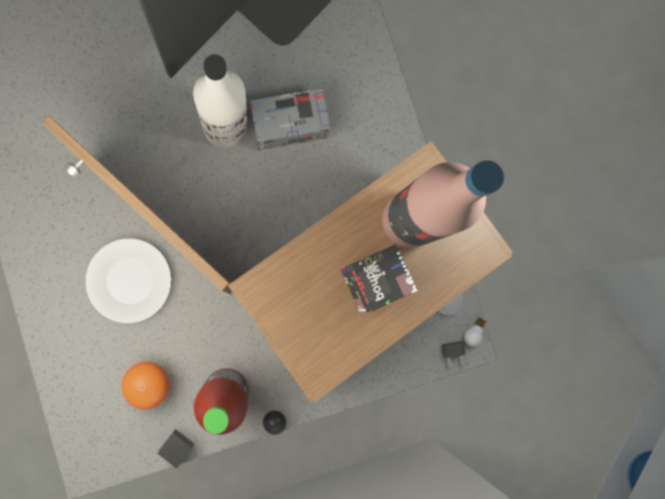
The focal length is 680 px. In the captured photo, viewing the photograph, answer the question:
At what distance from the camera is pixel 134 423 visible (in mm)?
1106

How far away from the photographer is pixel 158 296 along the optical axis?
3.660ft

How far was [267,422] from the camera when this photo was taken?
1097mm

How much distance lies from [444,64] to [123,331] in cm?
143.1

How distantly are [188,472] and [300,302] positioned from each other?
1.270 metres

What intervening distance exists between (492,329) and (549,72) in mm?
827

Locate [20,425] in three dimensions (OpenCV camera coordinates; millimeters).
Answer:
(-905, 510, 1904)

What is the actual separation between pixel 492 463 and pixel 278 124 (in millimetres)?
1384

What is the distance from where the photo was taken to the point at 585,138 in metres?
2.170

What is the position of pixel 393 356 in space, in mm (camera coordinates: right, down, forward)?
(103, 184, 1165)

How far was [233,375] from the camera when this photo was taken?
1034 mm

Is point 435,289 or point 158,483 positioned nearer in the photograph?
point 435,289

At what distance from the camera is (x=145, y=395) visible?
1.045 m

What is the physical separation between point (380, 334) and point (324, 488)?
1107mm

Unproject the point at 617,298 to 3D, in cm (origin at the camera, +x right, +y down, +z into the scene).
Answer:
(84.4, 14.6, 206.2)

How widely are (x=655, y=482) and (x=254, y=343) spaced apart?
1389 mm

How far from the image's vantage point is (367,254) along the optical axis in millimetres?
899

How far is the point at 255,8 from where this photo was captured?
3.867 feet

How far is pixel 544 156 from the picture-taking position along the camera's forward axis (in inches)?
84.63
